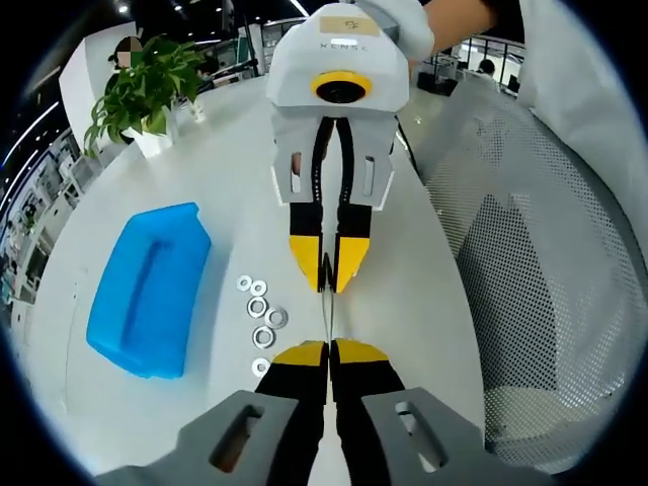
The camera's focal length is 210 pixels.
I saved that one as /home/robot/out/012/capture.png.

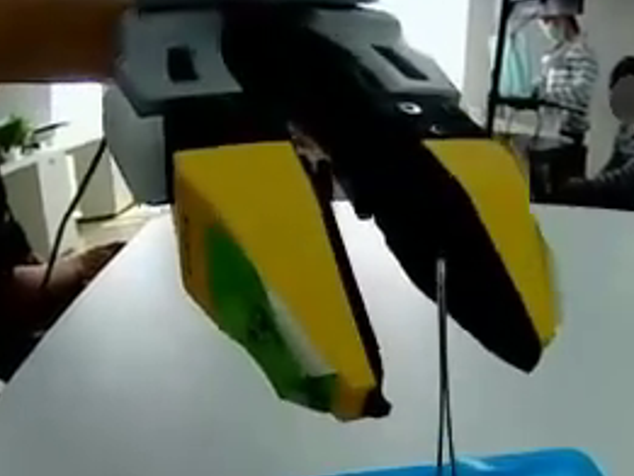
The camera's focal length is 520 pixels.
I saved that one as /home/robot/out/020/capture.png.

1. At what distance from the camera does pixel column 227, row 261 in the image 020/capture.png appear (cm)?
8.4
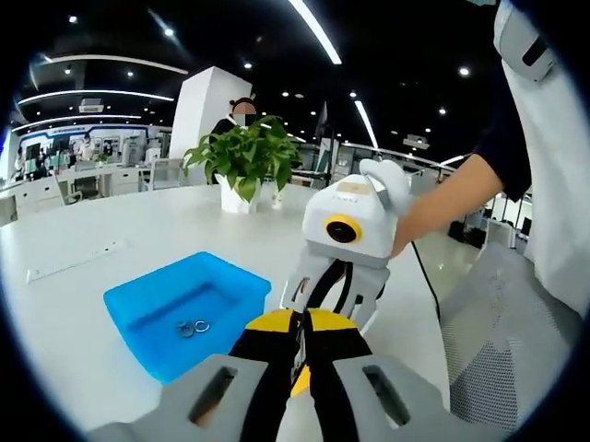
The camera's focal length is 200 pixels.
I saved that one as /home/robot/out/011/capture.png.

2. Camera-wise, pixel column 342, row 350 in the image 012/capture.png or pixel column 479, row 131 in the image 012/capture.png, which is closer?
pixel column 342, row 350 in the image 012/capture.png
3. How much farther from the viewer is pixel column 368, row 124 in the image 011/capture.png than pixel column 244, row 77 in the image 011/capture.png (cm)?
146.5
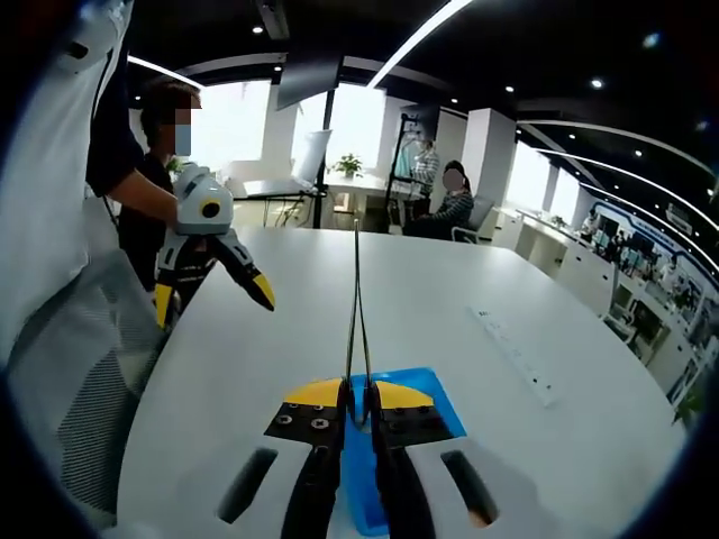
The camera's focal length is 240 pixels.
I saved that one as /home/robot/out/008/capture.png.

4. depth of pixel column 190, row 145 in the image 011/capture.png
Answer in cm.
267.0
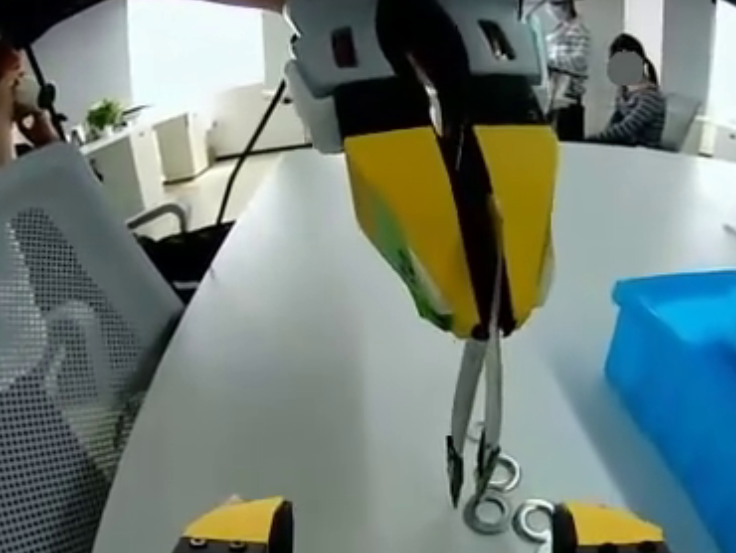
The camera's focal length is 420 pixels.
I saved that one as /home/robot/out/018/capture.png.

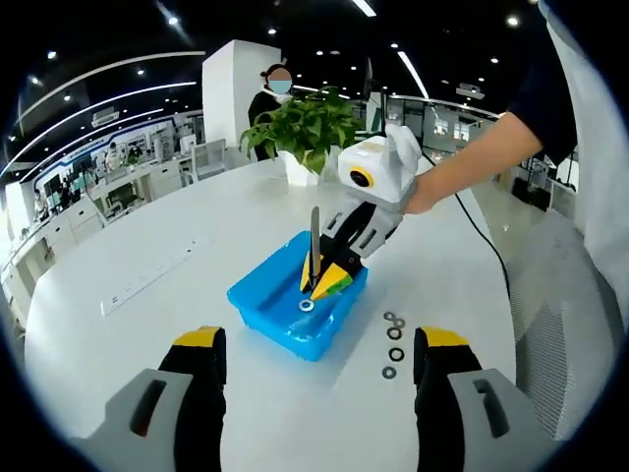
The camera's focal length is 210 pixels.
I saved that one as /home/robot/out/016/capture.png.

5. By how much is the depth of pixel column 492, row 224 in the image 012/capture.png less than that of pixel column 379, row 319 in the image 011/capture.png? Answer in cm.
6.7
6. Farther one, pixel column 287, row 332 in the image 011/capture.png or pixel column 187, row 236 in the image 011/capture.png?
pixel column 187, row 236 in the image 011/capture.png
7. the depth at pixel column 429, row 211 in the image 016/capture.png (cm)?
51.8
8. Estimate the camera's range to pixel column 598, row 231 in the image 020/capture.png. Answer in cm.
65.1
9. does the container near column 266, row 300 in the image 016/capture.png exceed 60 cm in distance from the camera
No.
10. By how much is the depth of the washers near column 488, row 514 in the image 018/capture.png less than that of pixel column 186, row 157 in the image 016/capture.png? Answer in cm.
191.4
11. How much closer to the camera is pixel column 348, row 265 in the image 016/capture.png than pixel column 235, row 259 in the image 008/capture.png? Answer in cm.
6.7
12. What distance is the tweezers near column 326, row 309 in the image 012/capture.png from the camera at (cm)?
16.8
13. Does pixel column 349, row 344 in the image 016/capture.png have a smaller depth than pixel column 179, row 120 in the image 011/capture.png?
Yes.
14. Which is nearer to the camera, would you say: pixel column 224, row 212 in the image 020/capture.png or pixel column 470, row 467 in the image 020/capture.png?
pixel column 224, row 212 in the image 020/capture.png
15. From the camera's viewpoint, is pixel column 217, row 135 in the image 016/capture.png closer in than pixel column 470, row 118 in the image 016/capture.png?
Yes.
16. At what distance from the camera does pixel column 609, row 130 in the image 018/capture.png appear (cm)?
182.7
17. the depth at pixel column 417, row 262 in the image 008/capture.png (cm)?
67.4
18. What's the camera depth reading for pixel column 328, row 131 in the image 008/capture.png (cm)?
77.8
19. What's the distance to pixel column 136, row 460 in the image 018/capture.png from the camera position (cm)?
17.0
